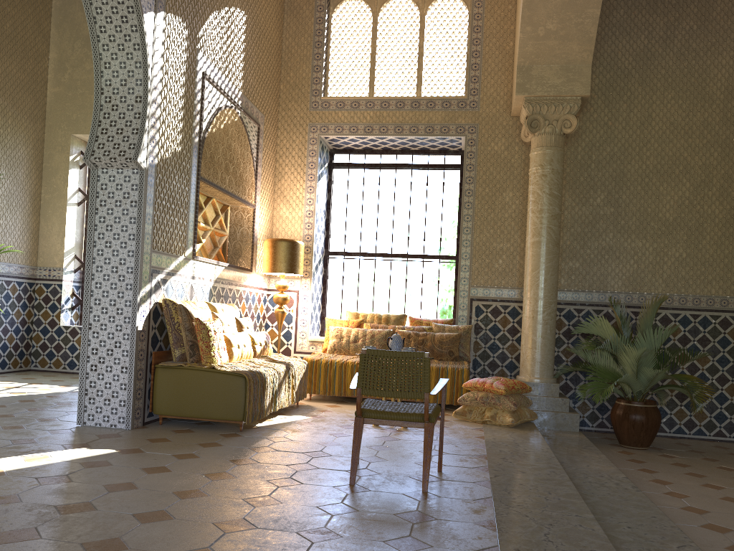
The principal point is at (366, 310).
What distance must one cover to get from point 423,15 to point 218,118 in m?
5.12

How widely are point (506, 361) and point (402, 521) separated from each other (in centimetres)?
746

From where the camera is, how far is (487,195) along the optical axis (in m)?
11.8

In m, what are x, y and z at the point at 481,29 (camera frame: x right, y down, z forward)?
(2.15, -5.27, 11.91)

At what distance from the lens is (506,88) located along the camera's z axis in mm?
11819

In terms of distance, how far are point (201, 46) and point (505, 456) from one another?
6.86 m

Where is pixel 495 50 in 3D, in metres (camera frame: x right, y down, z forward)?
(2.40, -4.86, 11.86)

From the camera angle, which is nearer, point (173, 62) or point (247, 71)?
point (173, 62)

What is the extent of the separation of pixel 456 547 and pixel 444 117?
943cm

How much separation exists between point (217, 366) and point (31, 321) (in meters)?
7.43

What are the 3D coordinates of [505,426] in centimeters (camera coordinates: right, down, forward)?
(201, 167, 920)

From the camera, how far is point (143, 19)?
7333 mm

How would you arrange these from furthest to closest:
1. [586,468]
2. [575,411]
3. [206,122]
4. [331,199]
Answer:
1. [331,199]
2. [575,411]
3. [206,122]
4. [586,468]

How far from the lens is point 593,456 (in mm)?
8330

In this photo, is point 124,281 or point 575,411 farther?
point 575,411

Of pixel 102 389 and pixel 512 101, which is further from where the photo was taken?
pixel 512 101

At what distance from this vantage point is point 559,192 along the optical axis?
10819 millimetres

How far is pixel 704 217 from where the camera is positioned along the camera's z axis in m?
11.2

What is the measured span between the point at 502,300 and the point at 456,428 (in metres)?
3.67

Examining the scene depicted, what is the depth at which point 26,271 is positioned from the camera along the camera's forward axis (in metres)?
13.0

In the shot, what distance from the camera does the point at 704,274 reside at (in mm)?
11203

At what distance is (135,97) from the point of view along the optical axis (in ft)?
24.8

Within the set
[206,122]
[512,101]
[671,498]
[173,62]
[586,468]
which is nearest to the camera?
[671,498]
